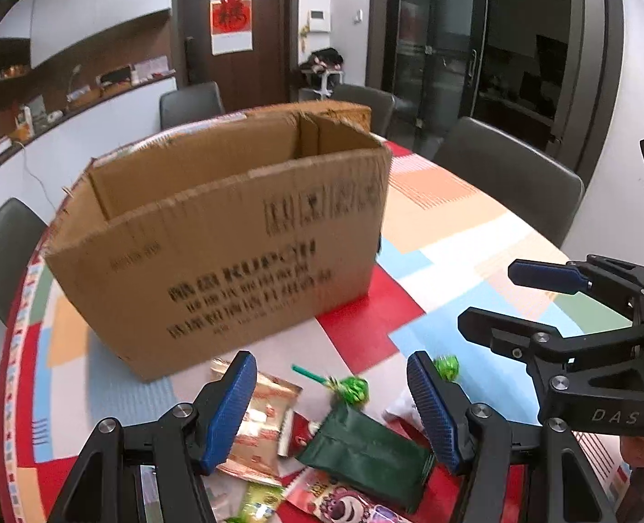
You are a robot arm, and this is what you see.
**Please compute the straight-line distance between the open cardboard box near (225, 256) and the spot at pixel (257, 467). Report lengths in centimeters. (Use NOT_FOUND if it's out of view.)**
~13.7 centimeters

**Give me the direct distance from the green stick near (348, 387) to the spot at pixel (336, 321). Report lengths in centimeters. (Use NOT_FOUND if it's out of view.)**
~7.9 centimeters

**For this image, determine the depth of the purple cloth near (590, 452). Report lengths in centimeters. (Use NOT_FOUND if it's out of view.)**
NOT_FOUND

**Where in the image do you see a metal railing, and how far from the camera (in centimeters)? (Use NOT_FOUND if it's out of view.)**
NOT_FOUND

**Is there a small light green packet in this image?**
yes

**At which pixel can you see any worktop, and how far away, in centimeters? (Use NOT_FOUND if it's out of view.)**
(463, 246), 34.1 centimeters

